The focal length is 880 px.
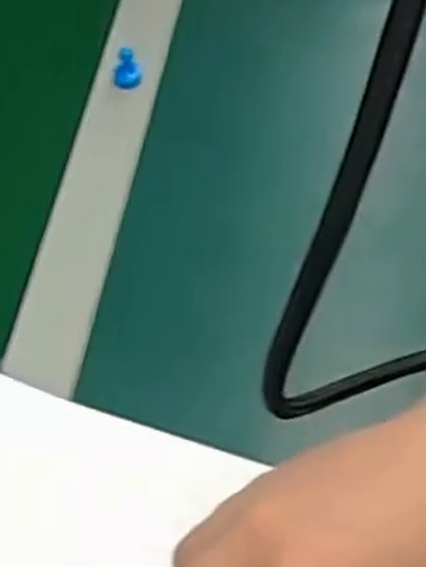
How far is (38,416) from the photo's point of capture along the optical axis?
1.390 feet

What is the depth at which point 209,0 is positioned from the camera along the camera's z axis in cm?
65.9

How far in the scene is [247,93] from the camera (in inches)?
26.54

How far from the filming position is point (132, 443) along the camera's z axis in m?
0.423

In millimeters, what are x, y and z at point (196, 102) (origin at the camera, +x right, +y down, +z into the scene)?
(-15, -137, 683)

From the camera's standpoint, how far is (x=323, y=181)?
0.712m

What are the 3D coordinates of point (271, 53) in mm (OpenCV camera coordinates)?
(41, -167, 661)

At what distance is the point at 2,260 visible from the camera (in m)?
0.798

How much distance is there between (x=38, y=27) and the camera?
957 mm

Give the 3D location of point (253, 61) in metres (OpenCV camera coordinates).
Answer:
(0.028, -0.162, 0.664)

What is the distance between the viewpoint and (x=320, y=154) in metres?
0.704

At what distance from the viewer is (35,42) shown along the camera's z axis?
969 mm
